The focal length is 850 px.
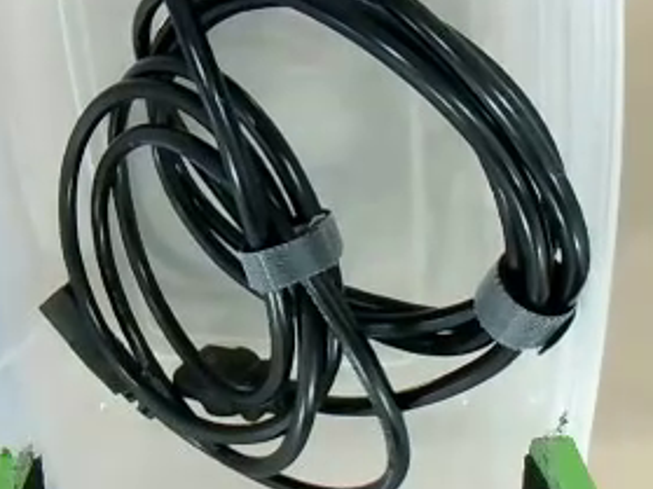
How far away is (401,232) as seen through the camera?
11.74 inches

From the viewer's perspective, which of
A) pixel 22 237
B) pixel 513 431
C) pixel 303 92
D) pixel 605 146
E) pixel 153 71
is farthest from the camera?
pixel 513 431

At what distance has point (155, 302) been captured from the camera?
0.288 metres

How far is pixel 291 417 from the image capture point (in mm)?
232

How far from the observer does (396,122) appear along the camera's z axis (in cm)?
28.0

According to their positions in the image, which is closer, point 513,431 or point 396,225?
point 396,225

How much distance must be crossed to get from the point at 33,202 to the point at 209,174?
110 millimetres

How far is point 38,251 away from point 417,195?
0.470 feet

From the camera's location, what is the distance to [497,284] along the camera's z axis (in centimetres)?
17.9

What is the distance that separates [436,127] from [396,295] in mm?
66

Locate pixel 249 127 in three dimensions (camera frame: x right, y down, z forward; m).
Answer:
(-0.018, -0.028, 0.202)

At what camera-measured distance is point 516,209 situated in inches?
6.58

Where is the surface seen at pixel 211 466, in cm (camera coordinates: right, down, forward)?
(-5.0, 9.9, 36.6)

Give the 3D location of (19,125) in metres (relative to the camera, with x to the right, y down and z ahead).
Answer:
(-0.111, -0.043, 0.291)

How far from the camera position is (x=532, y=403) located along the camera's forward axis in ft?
1.068

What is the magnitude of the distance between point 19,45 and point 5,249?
75mm

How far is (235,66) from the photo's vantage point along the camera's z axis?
0.278m

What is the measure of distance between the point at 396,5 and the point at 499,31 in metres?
0.105

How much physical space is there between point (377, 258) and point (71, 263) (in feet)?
0.354

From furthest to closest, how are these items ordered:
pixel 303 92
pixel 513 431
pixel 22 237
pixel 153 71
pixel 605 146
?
1. pixel 513 431
2. pixel 22 237
3. pixel 303 92
4. pixel 153 71
5. pixel 605 146

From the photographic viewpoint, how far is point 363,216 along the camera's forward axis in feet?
0.974

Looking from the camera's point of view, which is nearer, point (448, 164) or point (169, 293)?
point (448, 164)

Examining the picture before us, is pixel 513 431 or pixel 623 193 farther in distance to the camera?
pixel 513 431
